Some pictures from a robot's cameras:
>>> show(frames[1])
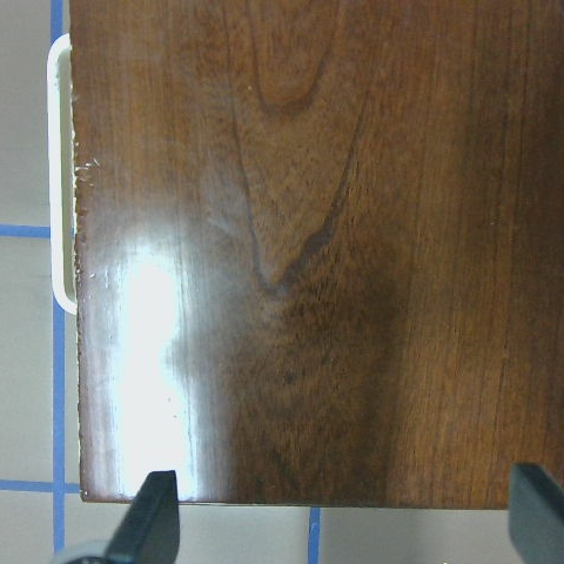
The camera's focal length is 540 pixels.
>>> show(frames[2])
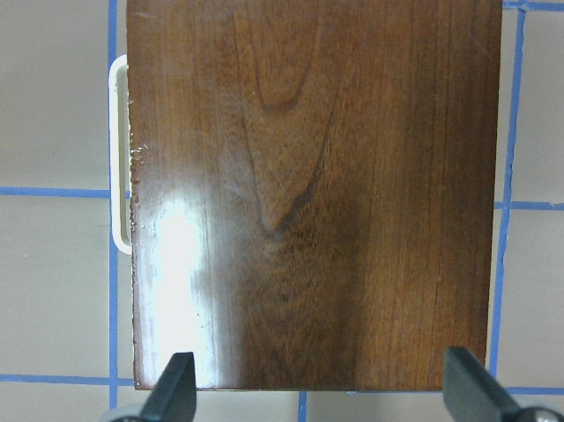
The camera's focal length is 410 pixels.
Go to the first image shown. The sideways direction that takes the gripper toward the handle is left.
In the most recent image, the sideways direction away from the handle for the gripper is right.
